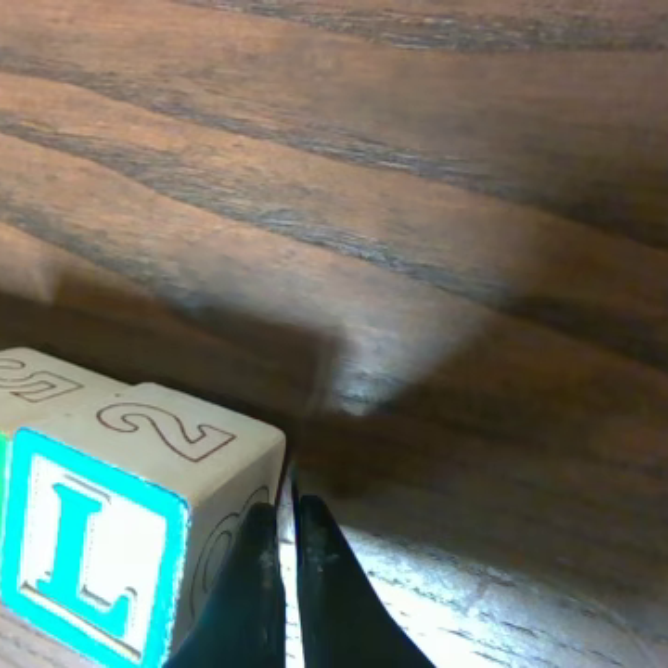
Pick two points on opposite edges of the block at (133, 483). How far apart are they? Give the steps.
Actual span ≈ 4.1 cm
Edge pixels: (44, 630), (187, 396)
Apparent span = √((187 - 44)² + (630 - 396)²) = 274 px
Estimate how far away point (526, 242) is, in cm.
8.5
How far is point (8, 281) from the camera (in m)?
0.12
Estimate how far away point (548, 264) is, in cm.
8.4
